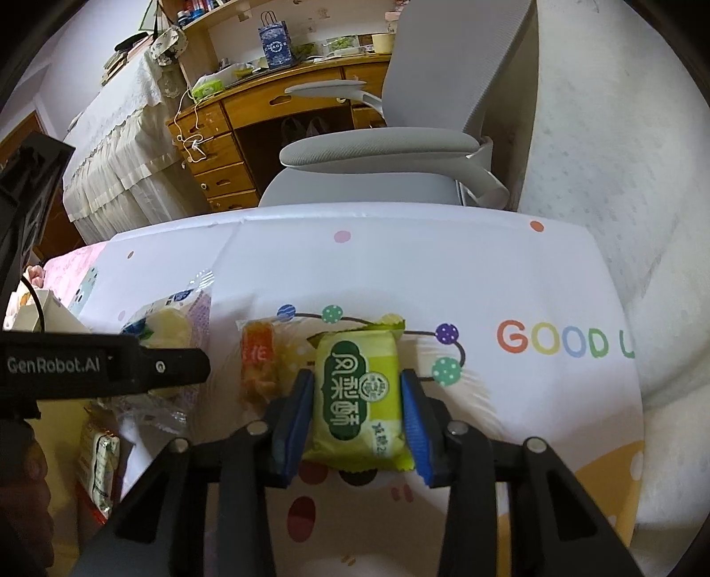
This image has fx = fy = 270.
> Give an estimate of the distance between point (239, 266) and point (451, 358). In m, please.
0.164 metres.
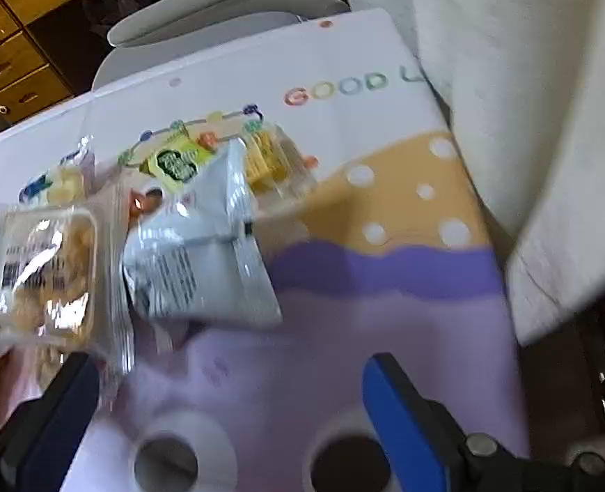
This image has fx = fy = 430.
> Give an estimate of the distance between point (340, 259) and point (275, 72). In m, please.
0.189 metres.
